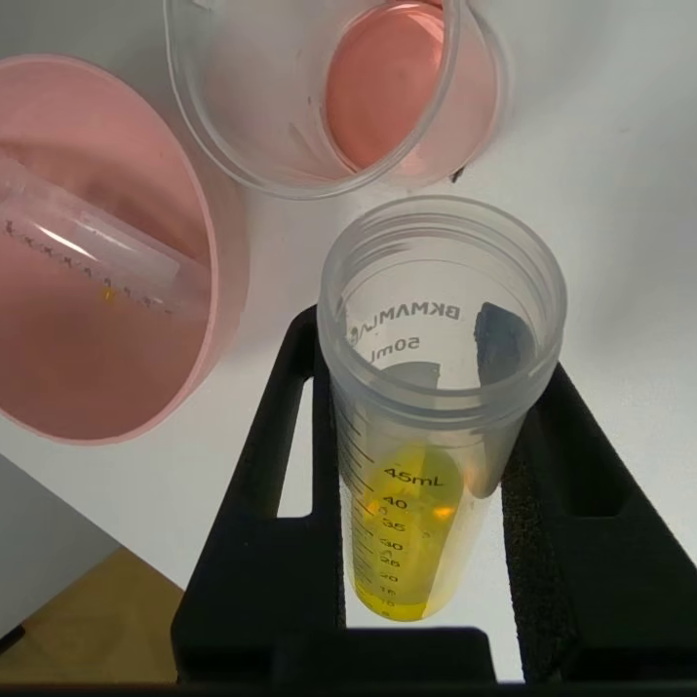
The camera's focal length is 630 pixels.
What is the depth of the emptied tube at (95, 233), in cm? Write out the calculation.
True size ≈ 2.8 cm
Endpoints: (75, 268), (107, 213)
Size in pixels = √((107 - 75)² + (268 - 213)²) = 64 px
Depth = focal length · true size / size in pixels = 630 · 2.8 / 64 = 27.6 cm
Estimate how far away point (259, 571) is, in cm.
7.2
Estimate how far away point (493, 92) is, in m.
0.248
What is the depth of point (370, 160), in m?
0.266
